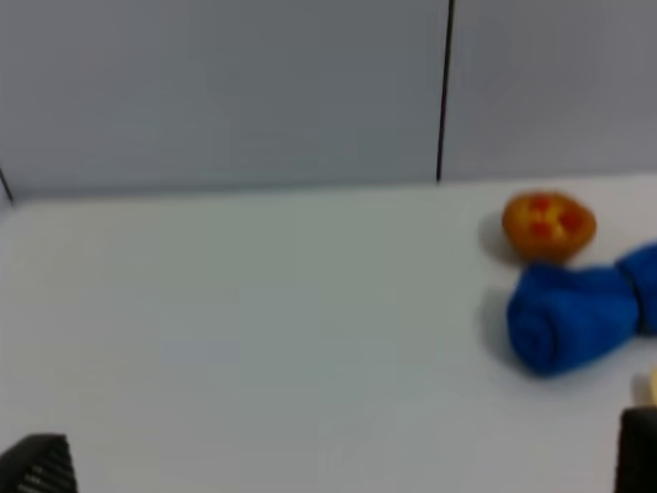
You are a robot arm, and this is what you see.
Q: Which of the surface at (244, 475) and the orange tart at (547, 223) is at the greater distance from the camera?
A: The orange tart at (547, 223).
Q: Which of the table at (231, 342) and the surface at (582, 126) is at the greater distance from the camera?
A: The surface at (582, 126).
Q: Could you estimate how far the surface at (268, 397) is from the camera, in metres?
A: 0.508 metres.
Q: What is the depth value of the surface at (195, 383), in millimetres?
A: 518 millimetres.
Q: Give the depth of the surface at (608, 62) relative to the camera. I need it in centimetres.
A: 62.9 centimetres.
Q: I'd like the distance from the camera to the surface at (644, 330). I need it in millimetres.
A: 548 millimetres.
